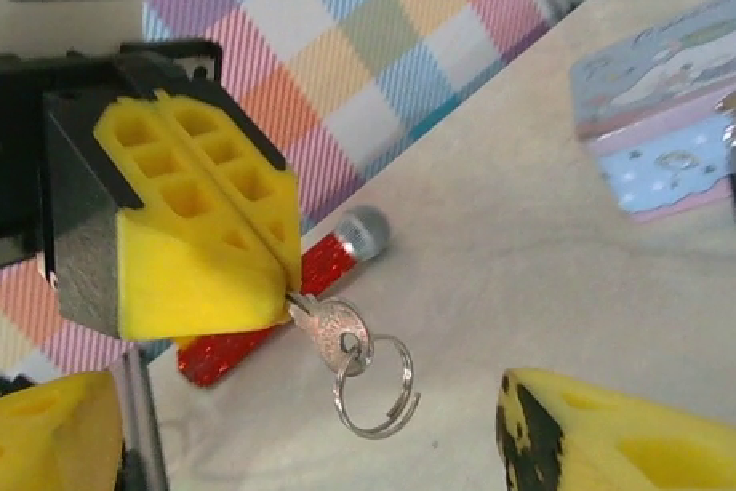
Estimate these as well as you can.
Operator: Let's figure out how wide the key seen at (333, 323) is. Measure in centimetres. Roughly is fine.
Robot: 1 cm.
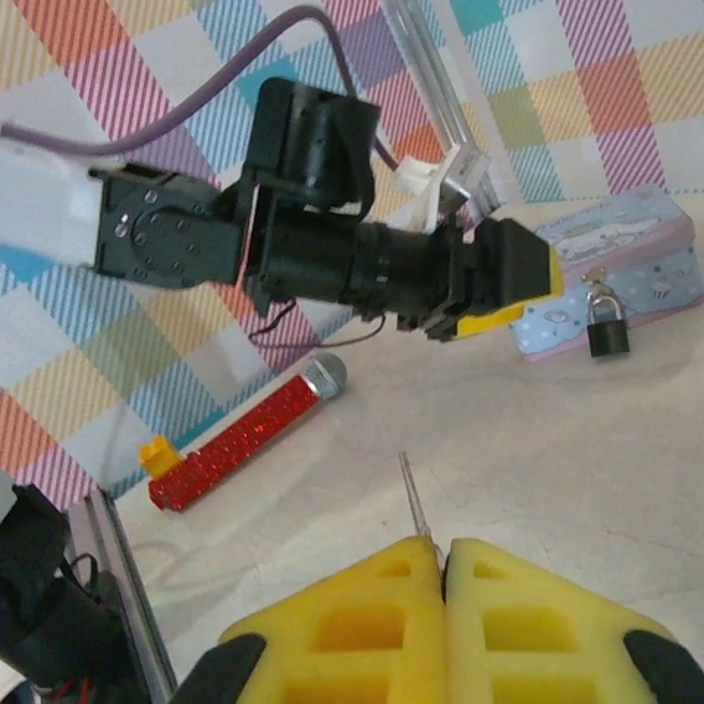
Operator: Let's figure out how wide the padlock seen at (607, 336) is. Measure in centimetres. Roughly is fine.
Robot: 3 cm.
